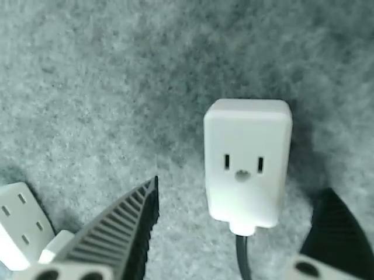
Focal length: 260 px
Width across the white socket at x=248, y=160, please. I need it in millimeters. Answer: 30
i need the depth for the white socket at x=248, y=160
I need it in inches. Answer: 3.7
